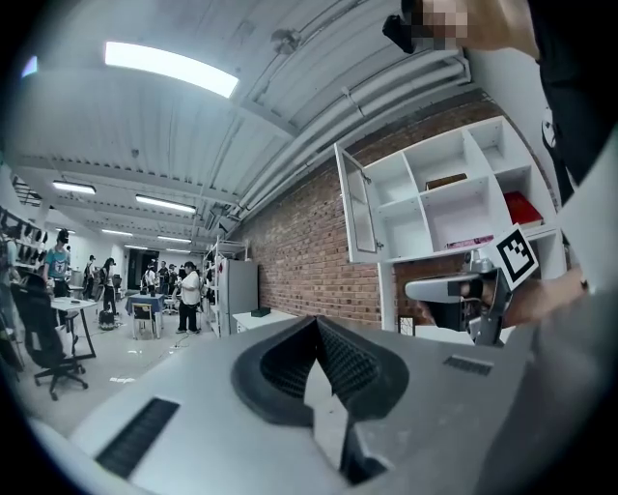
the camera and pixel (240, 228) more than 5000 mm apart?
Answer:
Nope
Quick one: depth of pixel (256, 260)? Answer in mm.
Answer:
Approximately 2610 mm.
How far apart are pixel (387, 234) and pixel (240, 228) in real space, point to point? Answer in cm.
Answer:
About 341.4 cm apart.
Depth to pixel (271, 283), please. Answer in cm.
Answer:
Looks like 213.7 cm.
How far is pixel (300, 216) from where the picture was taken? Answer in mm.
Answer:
The depth is 1821 mm.
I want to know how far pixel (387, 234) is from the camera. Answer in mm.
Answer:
974 mm, roughly.
